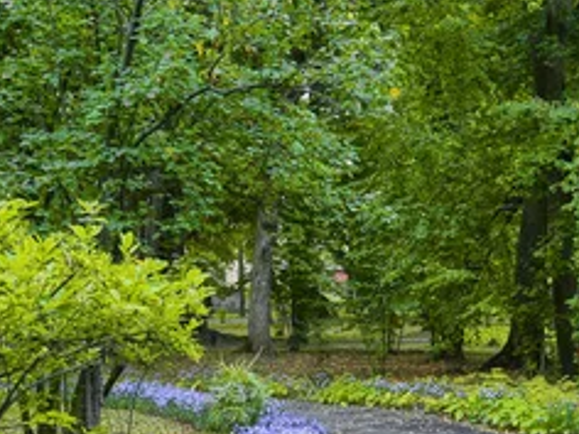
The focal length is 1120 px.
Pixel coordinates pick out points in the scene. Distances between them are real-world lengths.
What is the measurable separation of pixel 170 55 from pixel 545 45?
12008 millimetres

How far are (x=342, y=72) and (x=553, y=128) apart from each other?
413 inches

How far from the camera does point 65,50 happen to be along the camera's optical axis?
8823 millimetres

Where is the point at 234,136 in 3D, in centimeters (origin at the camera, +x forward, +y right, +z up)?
(911, -44, 65)

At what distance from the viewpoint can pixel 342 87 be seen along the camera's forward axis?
355 inches

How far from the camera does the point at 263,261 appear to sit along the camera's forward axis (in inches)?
992

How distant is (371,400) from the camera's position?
739 inches

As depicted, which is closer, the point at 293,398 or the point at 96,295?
the point at 96,295

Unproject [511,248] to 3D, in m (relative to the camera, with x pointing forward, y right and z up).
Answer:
(23.09, 4.62, -0.66)

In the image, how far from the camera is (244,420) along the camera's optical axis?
1366 centimetres

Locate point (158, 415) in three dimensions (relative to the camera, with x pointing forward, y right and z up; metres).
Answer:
(17.87, -2.06, -3.14)

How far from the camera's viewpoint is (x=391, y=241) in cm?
2073

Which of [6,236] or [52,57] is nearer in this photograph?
[6,236]

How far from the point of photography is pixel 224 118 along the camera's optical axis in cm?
913

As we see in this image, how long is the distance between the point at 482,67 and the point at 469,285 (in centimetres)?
416

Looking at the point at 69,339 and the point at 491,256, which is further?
the point at 491,256

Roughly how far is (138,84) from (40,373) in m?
2.35

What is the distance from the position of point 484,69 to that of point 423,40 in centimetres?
166

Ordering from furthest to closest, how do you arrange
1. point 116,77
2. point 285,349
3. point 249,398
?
point 285,349, point 249,398, point 116,77

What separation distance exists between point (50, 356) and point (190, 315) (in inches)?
43.2

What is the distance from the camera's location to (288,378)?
864 inches

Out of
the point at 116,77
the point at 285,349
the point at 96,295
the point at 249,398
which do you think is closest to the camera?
the point at 96,295

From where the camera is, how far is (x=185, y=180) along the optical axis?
909 centimetres
